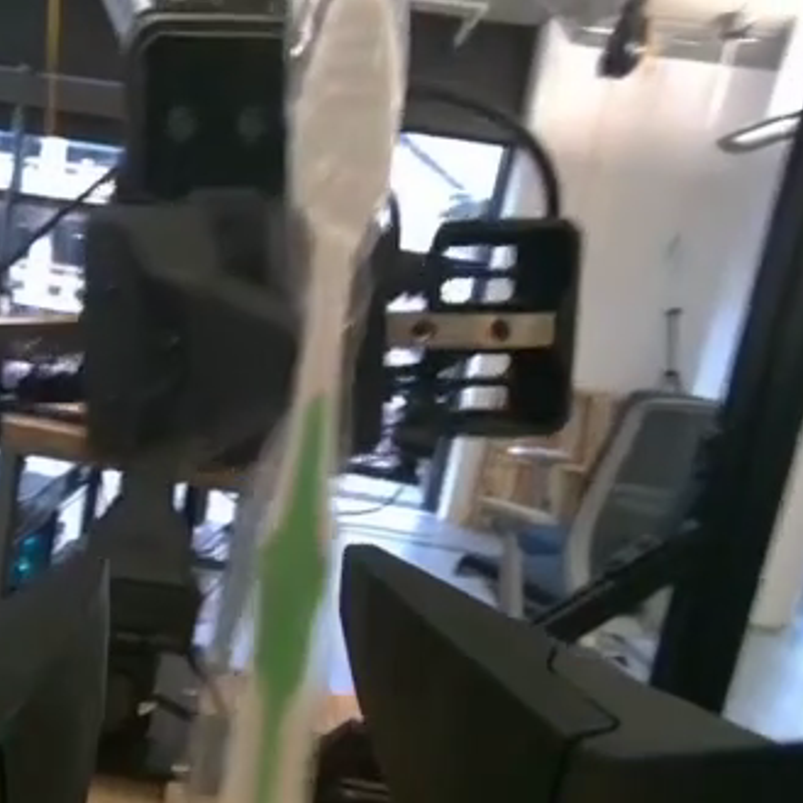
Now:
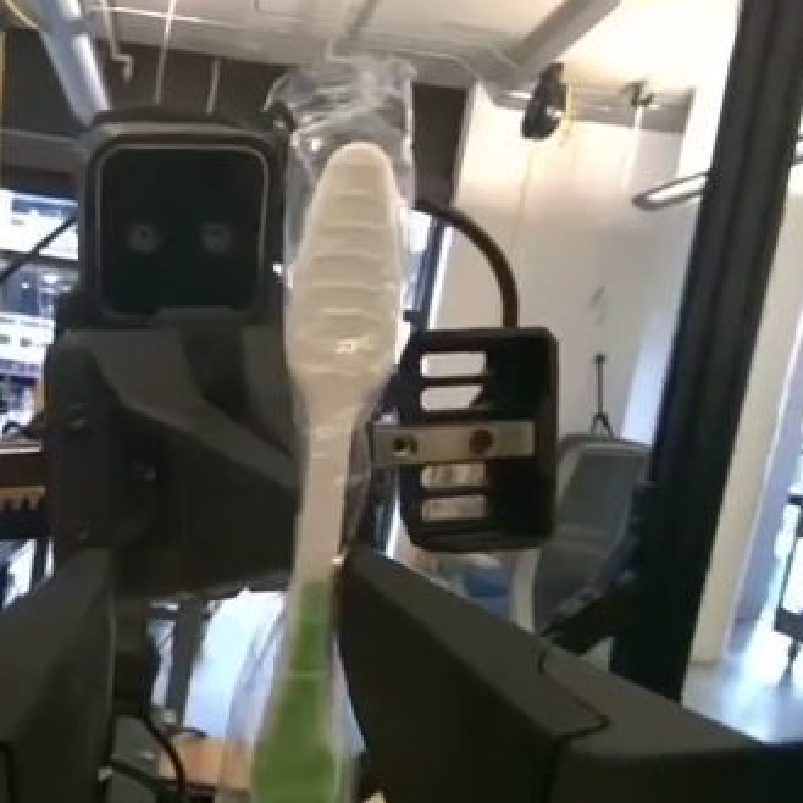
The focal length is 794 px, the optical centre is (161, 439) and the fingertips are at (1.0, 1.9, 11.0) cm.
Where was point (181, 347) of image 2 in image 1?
[209, 223]
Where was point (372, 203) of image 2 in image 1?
[370, 45]
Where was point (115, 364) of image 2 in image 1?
[145, 236]
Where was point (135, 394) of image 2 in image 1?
[161, 262]
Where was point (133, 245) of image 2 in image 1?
[171, 128]
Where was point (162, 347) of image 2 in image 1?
[189, 221]
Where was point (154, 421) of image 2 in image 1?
[177, 288]
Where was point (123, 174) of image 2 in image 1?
[163, 60]
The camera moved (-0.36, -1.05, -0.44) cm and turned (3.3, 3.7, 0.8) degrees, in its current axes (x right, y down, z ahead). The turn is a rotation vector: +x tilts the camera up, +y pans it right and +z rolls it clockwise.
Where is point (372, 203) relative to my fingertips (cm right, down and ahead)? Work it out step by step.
In image 1: (370, 45)
Lens distortion: small
Corrected for the turn = (370, 45) rotated by (-3.3, -3.7, -0.8) degrees = (306, 103)
Shift in y = 103 - 203 = -100 px
Pixels from centre = 103 - 439 = -336 px
Depth = (focal length * move down - pixels from centre * move ahead) / shift = (794 * (-1.05) - (-336) * (-0.44)) / (-100) = (-833.7 - 147.84) / (-100) = -981.54 / (-100) = 9.8 cm
Right of the camera = (x - centre x) * depth / focal length = (372 - 161) * 9.8 / 794 = 2.6 cm
Down from the camera = (y - centre y) * depth / focal length = (203 - 439) * 9.8 / 794 = -2.9 cm
From the fingertips = (right, down, depth) - fingertips = (2.6, -2.9, 9.8) - (1.0, 1.9, 11.0) = (1.6, -4.8, -1.2) cm
Would the fingertips close on that exact spot? no
